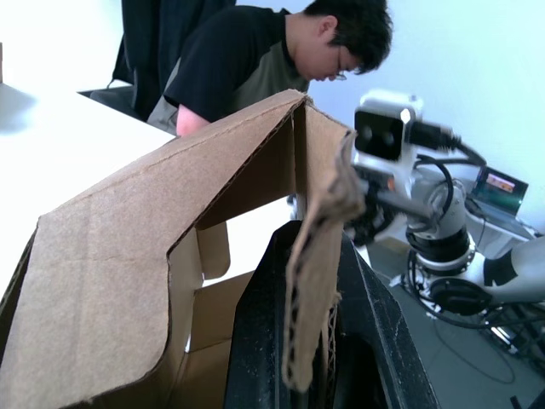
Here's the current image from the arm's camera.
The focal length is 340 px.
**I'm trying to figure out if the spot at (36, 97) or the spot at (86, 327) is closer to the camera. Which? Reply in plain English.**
The spot at (86, 327) is closer.

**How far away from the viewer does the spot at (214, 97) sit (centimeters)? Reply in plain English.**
I'd say 85.9 cm.

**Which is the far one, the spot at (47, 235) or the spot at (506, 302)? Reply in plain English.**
The farther one is the spot at (506, 302).

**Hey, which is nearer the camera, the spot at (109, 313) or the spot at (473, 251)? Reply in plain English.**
The spot at (109, 313).

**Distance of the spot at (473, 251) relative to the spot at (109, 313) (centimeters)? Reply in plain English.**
Close to 42.3 cm.

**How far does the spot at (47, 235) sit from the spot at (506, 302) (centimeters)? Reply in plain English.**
It comes to 46.0 cm.

